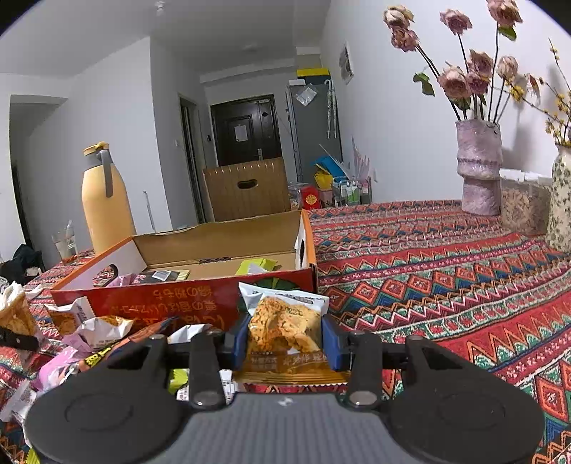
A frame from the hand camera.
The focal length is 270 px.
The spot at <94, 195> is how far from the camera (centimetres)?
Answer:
In camera coordinates, the spot at <94, 195> has a depth of 54 cm.
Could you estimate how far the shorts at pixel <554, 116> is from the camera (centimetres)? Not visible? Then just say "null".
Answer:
null
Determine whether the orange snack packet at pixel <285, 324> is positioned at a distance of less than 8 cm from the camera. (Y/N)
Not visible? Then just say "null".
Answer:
N
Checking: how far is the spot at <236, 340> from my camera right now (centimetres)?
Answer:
The camera sees the spot at <236, 340> at a depth of 10 cm.
